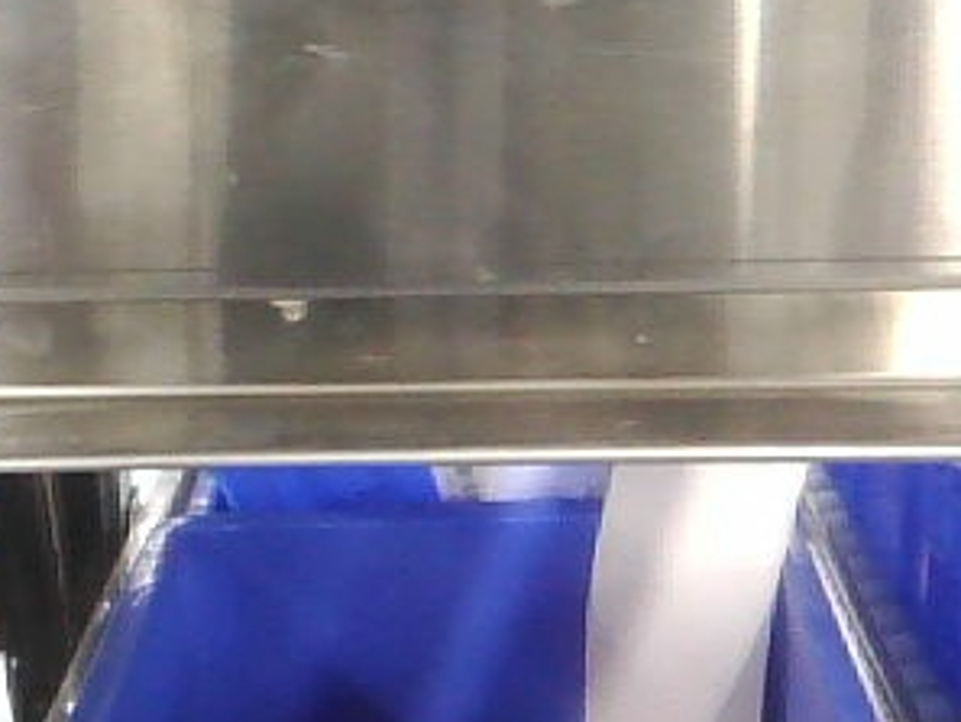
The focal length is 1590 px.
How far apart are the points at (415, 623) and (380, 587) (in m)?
0.030
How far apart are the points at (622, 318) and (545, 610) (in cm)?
61.5
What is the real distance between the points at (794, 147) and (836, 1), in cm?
2.4
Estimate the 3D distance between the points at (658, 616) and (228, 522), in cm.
24.4
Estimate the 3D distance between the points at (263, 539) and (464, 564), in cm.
11.2
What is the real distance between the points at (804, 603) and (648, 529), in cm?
10.0
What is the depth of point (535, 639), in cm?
88.7
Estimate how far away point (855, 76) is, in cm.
25.6
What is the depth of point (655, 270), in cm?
26.4
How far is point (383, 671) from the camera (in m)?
0.894
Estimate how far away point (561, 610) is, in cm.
88.4
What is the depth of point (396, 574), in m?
0.880
